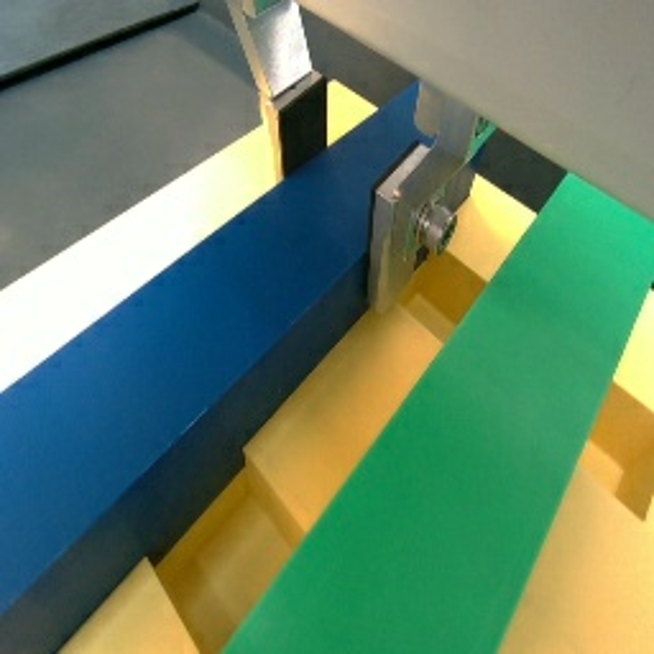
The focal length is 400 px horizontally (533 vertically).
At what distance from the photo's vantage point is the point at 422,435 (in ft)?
0.305

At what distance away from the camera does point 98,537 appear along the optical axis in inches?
3.30

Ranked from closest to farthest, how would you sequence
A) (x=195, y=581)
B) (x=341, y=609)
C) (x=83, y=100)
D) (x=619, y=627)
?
(x=341, y=609) < (x=619, y=627) < (x=195, y=581) < (x=83, y=100)

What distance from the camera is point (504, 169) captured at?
0.250 meters

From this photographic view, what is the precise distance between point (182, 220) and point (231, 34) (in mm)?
269

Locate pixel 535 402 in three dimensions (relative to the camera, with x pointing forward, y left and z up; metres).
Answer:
(0.099, -0.054, -0.014)

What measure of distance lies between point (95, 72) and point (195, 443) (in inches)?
12.96

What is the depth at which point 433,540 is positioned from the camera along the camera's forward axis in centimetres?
8.1

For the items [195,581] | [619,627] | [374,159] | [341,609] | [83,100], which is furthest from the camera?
[83,100]

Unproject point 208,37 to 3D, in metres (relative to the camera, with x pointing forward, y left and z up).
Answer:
(0.365, 0.103, 0.201)

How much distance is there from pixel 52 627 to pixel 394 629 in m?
0.074

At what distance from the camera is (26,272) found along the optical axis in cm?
21.9

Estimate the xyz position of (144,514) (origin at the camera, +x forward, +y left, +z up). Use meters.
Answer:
(0.093, 0.041, -0.033)

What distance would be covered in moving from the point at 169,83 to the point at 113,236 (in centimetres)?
20.9

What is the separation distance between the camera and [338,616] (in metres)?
0.074

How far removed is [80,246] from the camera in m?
0.155

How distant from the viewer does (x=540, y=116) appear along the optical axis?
0.198 ft

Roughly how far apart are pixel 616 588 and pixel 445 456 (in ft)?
0.198

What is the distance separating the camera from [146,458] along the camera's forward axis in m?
0.087

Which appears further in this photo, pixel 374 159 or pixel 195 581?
pixel 374 159

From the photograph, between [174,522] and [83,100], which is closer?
[174,522]

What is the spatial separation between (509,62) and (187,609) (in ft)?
0.431
